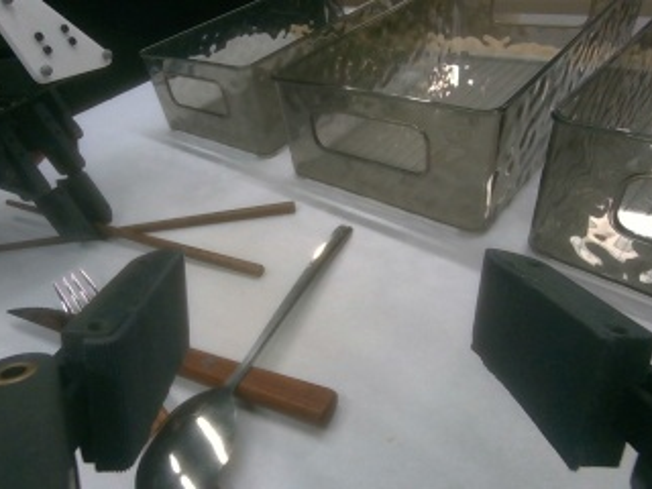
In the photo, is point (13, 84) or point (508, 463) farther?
point (13, 84)

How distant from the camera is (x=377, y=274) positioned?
0.25 m

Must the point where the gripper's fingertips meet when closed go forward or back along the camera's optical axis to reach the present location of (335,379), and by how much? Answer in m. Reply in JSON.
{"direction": "forward", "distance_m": 0.089}

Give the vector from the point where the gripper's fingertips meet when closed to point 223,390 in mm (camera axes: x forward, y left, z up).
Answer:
(76, 44, -55)

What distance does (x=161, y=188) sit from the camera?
0.35 metres

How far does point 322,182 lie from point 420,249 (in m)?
0.10

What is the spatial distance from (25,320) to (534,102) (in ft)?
1.04

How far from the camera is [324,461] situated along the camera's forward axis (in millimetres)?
175

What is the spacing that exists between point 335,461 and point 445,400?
2.07 inches

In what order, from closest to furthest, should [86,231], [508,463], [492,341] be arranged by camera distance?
[492,341] < [508,463] < [86,231]

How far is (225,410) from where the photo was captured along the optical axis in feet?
0.59

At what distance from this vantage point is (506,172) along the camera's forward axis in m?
0.25

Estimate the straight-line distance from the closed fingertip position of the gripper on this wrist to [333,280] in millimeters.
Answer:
138

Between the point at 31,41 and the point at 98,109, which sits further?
the point at 98,109

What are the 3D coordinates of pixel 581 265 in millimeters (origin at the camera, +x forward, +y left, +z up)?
(226, -124, -10)

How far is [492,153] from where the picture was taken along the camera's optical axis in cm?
22.6

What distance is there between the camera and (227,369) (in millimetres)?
200

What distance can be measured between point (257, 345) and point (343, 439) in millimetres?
59

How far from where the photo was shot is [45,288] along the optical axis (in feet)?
0.91

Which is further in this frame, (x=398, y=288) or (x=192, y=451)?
(x=398, y=288)

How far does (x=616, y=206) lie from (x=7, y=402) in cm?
22.2

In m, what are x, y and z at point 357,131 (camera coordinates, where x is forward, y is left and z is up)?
(0.287, -0.020, 0.073)

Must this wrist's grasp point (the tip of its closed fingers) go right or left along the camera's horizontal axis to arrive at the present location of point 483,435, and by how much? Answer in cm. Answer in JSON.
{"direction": "right", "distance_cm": 6.1}

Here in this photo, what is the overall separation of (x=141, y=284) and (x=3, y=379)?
0.085 ft

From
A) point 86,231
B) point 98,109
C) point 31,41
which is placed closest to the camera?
point 31,41

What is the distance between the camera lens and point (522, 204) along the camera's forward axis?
0.905ft

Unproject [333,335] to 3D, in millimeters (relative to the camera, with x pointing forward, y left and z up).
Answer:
(221, -3, -45)
